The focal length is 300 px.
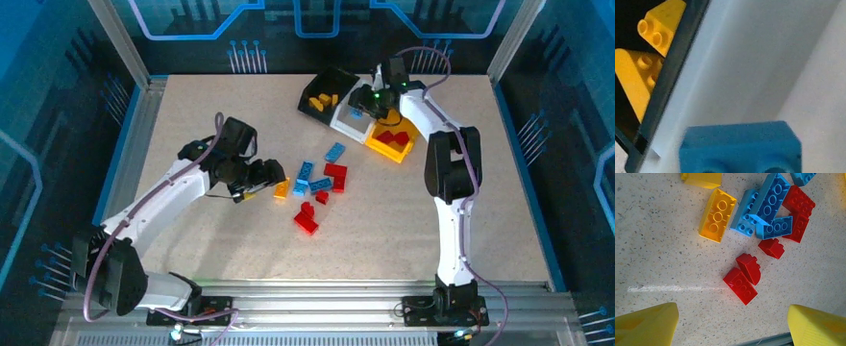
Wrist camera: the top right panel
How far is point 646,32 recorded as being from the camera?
0.620 feet

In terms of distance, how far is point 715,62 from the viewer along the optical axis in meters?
0.114

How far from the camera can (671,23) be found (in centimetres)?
18.6

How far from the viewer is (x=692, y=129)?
0.289ft

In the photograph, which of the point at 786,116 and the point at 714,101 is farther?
the point at 786,116

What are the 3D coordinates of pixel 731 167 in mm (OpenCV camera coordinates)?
(0, 20, 75)

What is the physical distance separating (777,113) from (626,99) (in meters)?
0.107

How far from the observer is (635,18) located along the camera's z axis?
0.217 meters

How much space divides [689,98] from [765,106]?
0.058 metres

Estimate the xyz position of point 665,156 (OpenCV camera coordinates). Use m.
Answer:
(-0.026, 0.029, 0.122)

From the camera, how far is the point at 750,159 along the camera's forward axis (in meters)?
0.075

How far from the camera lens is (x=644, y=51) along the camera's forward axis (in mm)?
229

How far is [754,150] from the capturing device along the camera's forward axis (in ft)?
0.246

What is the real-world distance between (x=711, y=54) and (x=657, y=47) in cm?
8.7

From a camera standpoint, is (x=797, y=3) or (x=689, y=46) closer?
(x=689, y=46)

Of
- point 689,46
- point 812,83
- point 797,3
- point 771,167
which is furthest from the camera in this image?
point 812,83

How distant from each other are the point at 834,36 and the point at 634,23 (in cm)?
14.0

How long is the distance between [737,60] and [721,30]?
1.9 centimetres

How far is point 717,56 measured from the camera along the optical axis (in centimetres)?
11.3

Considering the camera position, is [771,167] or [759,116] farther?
[759,116]

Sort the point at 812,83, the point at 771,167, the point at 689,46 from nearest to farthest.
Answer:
the point at 771,167 → the point at 689,46 → the point at 812,83

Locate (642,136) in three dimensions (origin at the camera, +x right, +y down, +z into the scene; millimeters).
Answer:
(-36, 20, 122)
